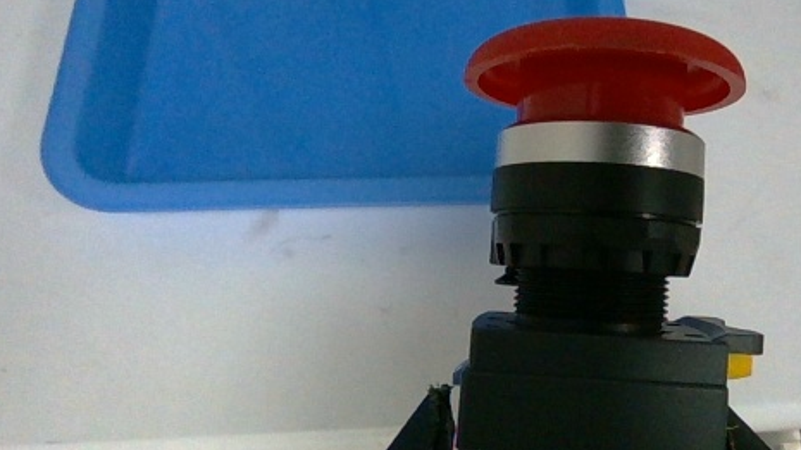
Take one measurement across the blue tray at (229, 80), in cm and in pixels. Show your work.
True size: about 22.6 cm
Edge pixels: (73, 18), (543, 18)
Apparent size = 543 - 73 = 470 px
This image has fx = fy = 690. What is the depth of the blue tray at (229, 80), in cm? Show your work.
Depth = focal length * true size / apparent size = 690 * 22.6 / 470 = 33.2 cm
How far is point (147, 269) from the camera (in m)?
0.30
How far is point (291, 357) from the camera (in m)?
0.29
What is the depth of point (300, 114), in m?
0.34
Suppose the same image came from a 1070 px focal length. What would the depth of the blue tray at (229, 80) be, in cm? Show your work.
Depth = focal length * true size / apparent size = 1070 * 22.6 / 470 = 51.5 cm
